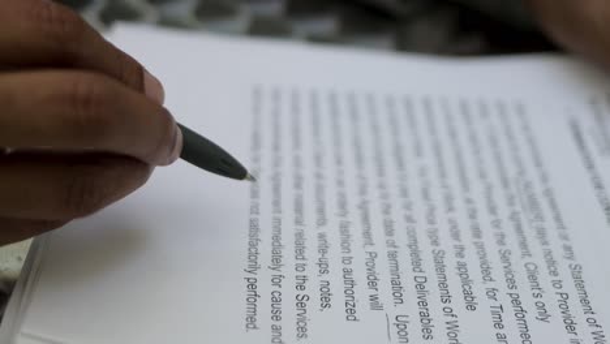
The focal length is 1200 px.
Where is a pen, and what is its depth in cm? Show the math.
Position in the image: (211, 157)
Edge pixels: (179, 127), (254, 180)
Size in pixels = √((254 - 179)² + (180 - 127)²) = 92 px
True size ≈ 2.4 cm
Distance from the camera = focal length × true size / size in pixels = 1200 × 2.4 / 92 = 31.3 cm
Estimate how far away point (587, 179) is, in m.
0.345
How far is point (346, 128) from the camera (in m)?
0.358
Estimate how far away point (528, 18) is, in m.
0.399
